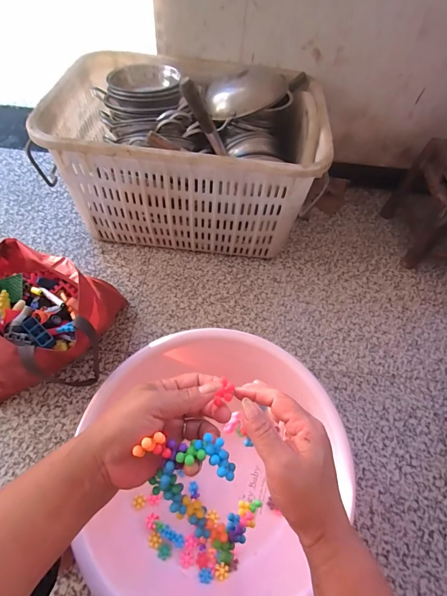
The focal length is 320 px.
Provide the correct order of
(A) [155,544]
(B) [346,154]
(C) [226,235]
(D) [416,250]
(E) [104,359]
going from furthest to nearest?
(B) [346,154] → (D) [416,250] → (C) [226,235] → (E) [104,359] → (A) [155,544]

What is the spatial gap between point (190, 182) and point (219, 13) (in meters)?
0.55

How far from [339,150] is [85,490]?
4.170ft

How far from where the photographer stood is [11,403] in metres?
0.75

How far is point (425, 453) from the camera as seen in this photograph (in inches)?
29.63

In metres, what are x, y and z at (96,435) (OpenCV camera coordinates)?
(-0.099, 0.108, 0.251)

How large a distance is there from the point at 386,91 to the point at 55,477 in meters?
1.29

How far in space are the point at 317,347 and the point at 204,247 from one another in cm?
44.7

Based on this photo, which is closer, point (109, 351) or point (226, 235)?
point (109, 351)

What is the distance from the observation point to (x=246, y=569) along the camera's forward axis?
1.967 feet

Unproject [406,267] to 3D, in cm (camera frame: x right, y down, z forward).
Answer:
(61.0, -10.0, 107.2)

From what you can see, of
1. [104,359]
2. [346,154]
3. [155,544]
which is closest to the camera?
[155,544]

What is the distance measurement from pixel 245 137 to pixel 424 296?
2.410ft

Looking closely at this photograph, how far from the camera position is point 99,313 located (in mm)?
652

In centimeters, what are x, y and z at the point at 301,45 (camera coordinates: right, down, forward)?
(22.8, -74.2, 94.3)

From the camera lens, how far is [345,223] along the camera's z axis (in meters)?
1.17

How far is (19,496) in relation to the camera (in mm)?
236

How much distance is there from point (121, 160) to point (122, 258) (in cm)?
33.8

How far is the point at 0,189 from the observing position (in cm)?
113.1

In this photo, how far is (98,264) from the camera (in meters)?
0.99

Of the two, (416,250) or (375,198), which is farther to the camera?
(375,198)

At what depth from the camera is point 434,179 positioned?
3.209 ft

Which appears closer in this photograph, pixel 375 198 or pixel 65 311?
pixel 65 311
